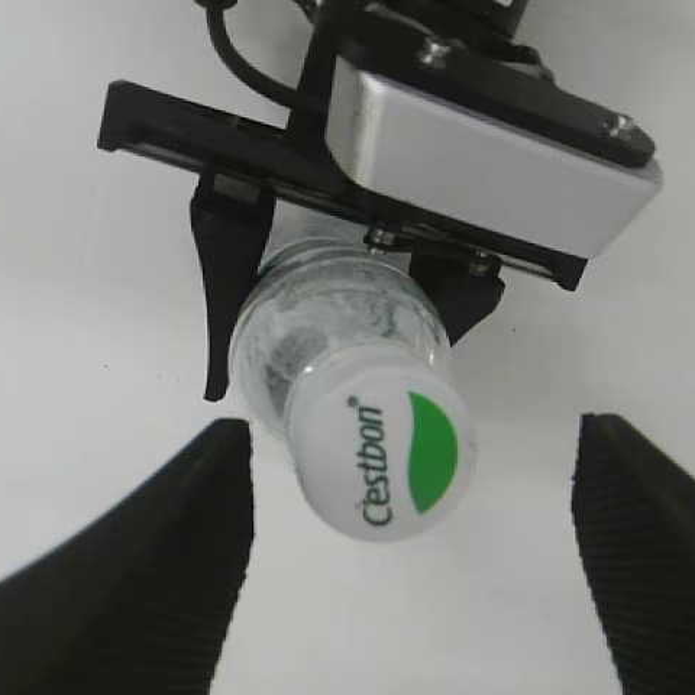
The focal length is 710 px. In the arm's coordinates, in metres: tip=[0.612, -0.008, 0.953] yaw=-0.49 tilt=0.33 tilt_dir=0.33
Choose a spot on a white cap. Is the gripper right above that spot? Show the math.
White cap: pixel (382, 461)
Going straight down, the gripper lands at: (419, 469)
Error right in the picture ≈ -0.008 m
Error up in the picture ≈ 0.006 m
Picture right, in the arm's axes = (cos(yaw), sin(yaw)) = (cos(-0.49), sin(-0.49)) = (0.882, -0.471)
Picture up, in the arm's axes = (-sin(yaw), cos(yaw)) = (0.471, 0.882)
Move = error right · picture right + error up · picture up = -0.008 · (0.882, -0.471) + 0.006 · (0.471, 0.882) = (-0.004, 0.009) m
Goal = tip + move = (0.612, -0.008) + (-0.004, 0.009) = (0.608, 0.001) m
Distance to move = √((-0.004)² + 0.009²) = 0.010 m
Lined up (within 0.02 m)? 0.010 < 0.02, so yes
